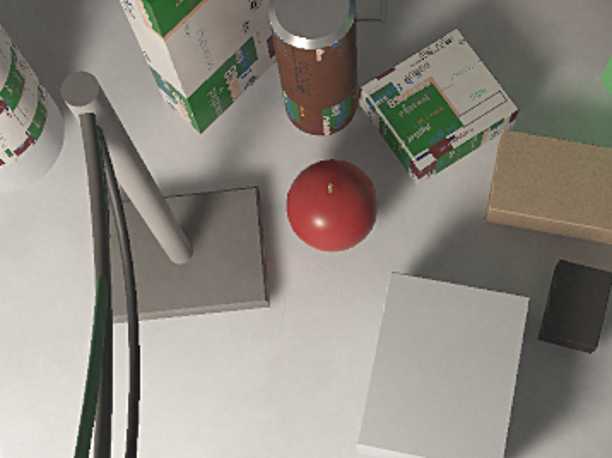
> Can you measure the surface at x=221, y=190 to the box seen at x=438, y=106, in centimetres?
16.2
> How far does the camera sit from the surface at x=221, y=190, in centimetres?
69.2
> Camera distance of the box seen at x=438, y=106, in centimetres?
68.6
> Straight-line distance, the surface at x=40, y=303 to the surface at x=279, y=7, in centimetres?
26.8
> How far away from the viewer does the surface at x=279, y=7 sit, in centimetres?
59.7
